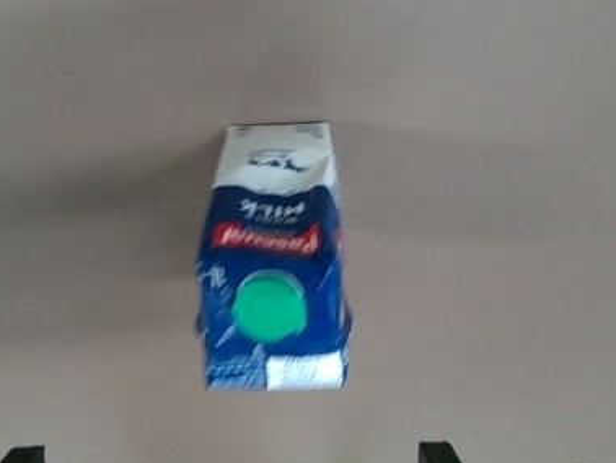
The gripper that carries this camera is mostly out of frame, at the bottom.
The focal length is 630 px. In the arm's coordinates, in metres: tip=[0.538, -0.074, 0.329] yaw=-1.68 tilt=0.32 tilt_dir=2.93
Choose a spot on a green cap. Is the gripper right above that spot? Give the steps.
Green cap: at (268, 310)
Going straight down, the gripper lands at: (269, 115)
Error right in the picture ≈ 0.004 m
Error up in the picture ≈ -0.040 m
Picture right, in the arm's axes = (cos(yaw), sin(yaw)) = (cos(-1.68), sin(-1.68)) = (-0.109, -0.994)
Picture up, in the arm's axes = (-sin(yaw), cos(yaw)) = (0.994, -0.109)
Move = error right × picture right + error up × picture up = 0.004 × (-0.109, -0.994) + (-0.040) × (0.994, -0.109) = (-0.040, 0.000) m
New position = tip + move = (0.538, -0.074) + (-0.040, 0.000) = (0.498, -0.074) m
Distance to move = √((-0.040)² + 0.000²) = 0.040 m
Lined up (within 0.02 m)? 0.040 ≥ 0.02, so no
